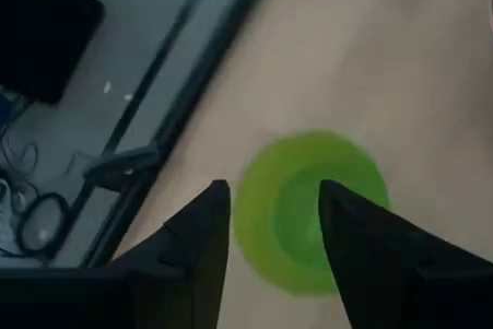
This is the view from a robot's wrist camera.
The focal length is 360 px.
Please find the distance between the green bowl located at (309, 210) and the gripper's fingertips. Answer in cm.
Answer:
around 18.8 cm
